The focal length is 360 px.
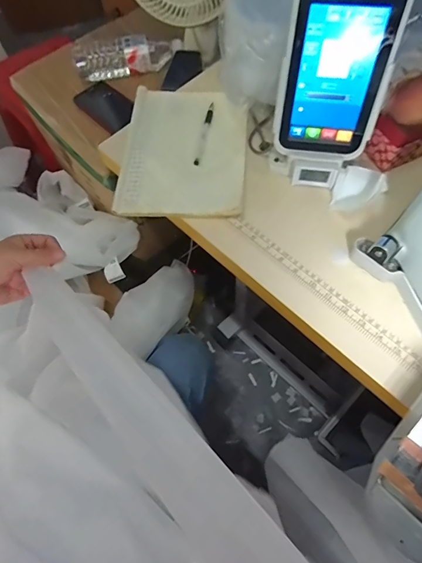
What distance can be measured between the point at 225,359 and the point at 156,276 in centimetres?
44.4

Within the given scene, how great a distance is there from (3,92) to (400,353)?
1.35 m

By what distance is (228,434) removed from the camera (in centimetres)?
107.4

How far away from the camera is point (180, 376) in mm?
598

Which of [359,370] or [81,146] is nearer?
[359,370]

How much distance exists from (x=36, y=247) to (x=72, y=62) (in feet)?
1.82

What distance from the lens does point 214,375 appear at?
1.16 m

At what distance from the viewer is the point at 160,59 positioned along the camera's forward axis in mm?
770

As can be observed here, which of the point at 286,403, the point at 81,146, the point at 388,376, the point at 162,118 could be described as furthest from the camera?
the point at 286,403

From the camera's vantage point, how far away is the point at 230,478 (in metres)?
0.41

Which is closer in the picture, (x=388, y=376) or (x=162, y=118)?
(x=388, y=376)

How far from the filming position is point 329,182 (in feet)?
1.72

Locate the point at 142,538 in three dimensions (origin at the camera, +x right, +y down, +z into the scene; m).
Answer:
(-0.074, 0.277, 0.384)

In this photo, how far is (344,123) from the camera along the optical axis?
486 millimetres

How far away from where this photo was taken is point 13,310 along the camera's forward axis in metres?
0.71

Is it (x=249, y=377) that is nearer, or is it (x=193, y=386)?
(x=193, y=386)

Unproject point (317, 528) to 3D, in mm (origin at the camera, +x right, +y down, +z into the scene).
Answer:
(142, 328, 474)

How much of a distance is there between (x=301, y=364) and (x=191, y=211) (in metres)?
0.77

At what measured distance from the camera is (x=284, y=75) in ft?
1.49

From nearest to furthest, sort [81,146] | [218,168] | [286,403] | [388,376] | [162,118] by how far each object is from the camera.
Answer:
1. [388,376]
2. [218,168]
3. [162,118]
4. [81,146]
5. [286,403]

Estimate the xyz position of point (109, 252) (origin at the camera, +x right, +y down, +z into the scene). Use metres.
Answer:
(-0.213, -0.061, 0.750)

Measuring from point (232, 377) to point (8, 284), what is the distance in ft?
2.77

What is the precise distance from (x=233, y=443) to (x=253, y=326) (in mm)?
362
